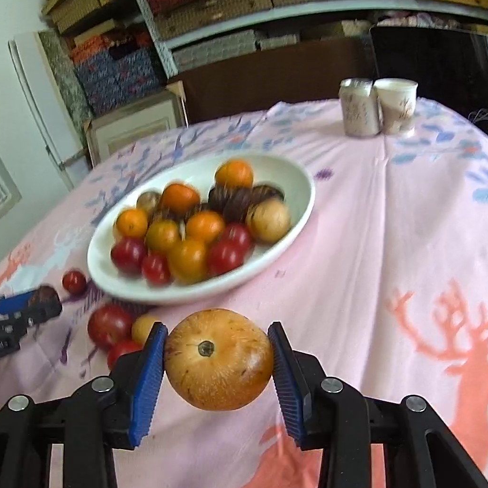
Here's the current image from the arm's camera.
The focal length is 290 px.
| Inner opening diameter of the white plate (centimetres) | 24.6 |
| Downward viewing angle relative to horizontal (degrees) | 36 |
